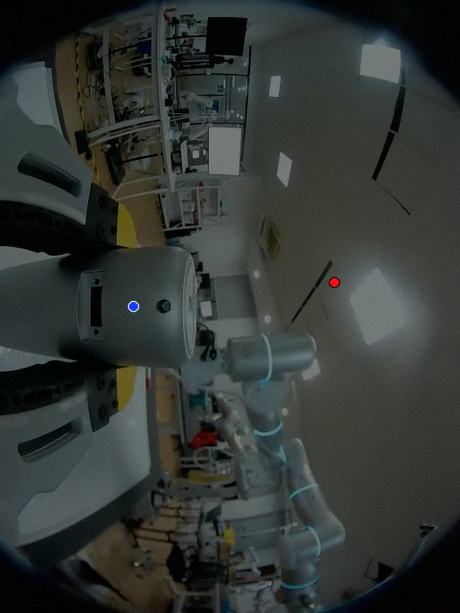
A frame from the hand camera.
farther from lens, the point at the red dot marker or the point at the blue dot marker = point at the red dot marker
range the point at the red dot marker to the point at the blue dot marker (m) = 2.74
